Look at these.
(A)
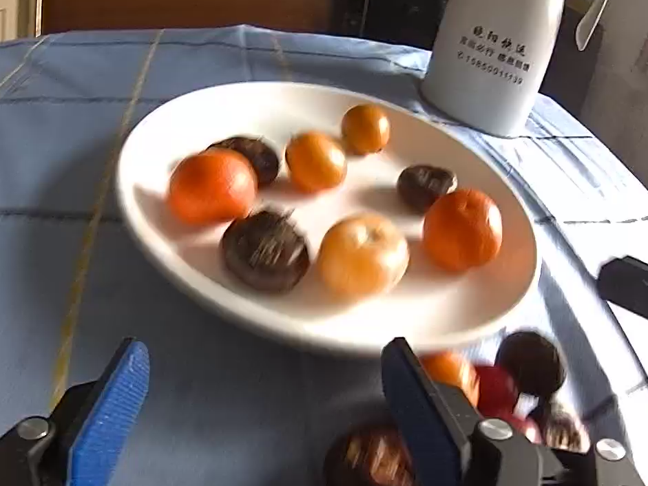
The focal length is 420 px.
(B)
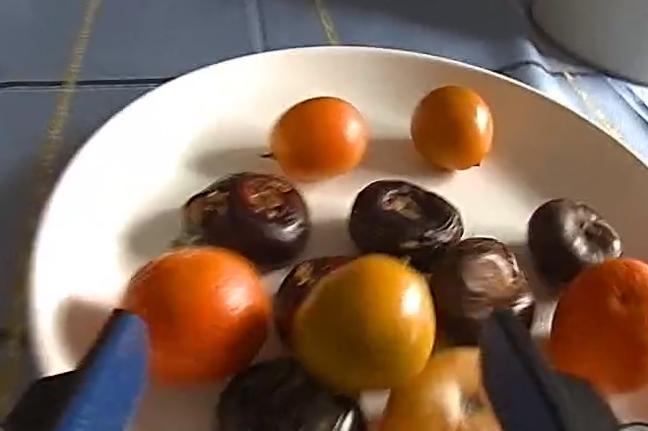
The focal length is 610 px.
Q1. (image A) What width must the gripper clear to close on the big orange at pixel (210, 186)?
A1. 0.05 m

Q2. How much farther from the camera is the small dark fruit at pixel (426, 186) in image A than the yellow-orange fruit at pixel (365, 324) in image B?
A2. 0.11 m

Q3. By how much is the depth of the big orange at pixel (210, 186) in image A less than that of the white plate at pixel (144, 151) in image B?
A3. 0.04 m

